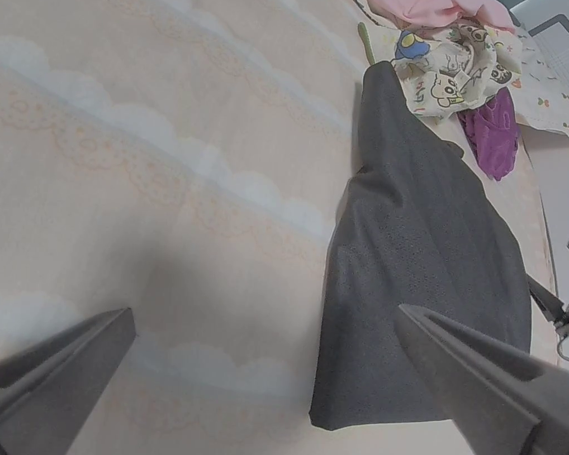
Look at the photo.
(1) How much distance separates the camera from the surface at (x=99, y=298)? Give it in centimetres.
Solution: About 8.0 centimetres.
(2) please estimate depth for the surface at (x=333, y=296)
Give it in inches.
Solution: About 5.4 inches.
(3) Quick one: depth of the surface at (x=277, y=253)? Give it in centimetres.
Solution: About 12.7 centimetres.
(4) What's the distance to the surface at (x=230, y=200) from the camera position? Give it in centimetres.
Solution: That's 11.7 centimetres.
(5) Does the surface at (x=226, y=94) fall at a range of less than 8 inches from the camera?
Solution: yes
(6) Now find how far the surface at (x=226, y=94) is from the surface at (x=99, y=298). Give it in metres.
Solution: It comes to 0.103 metres.
